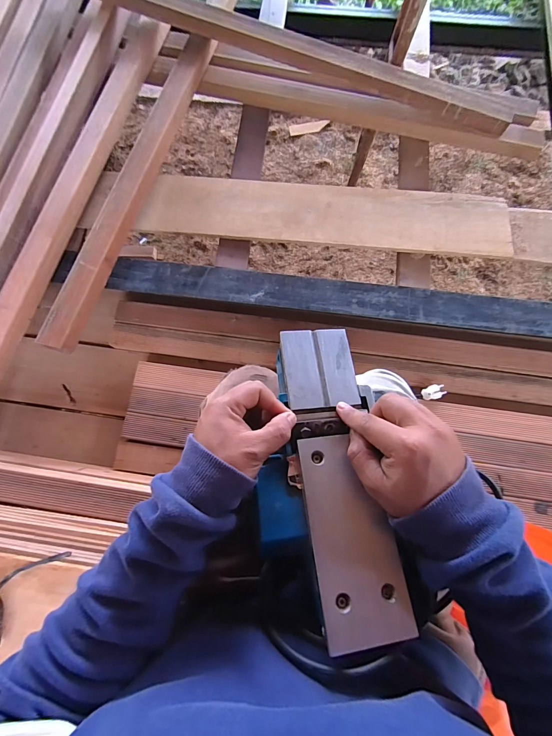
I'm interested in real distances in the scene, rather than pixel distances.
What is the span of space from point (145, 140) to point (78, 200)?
0.247 m

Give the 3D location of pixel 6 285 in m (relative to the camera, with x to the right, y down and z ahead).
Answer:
(-0.671, -0.206, 0.815)

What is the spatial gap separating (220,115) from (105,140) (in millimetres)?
1746

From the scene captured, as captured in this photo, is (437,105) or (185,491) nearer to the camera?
(185,491)

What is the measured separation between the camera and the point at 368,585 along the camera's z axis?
0.274 m

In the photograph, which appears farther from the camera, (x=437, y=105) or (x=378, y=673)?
(x=437, y=105)

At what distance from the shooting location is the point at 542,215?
0.936 m

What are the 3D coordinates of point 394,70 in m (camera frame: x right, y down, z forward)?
(0.356, -0.894, 0.986)

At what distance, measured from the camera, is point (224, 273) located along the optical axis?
3.001 feet

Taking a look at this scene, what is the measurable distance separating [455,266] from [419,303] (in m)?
1.317

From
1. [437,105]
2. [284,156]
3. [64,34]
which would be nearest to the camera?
[437,105]

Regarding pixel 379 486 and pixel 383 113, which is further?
pixel 383 113

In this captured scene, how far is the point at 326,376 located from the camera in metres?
0.345

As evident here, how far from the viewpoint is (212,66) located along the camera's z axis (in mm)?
1067

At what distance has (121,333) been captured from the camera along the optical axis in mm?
926

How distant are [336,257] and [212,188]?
3.790 ft

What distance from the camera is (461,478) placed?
0.255 metres

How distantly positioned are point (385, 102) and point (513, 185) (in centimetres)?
168.2

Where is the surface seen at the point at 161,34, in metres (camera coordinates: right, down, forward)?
(-0.372, -1.079, 1.061)

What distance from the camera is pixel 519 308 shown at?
2.892ft

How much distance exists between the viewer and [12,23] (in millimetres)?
1072

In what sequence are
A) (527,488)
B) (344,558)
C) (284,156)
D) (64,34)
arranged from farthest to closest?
(284,156) → (64,34) → (527,488) → (344,558)

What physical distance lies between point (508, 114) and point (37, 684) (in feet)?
4.867
